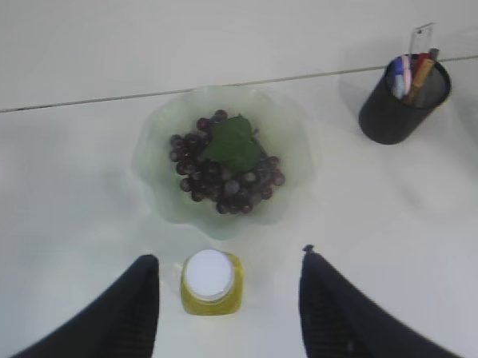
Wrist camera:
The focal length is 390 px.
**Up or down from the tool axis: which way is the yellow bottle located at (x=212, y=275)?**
down

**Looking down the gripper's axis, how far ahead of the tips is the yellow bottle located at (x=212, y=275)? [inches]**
6.4in

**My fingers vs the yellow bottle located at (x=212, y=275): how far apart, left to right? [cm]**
left 1.1cm

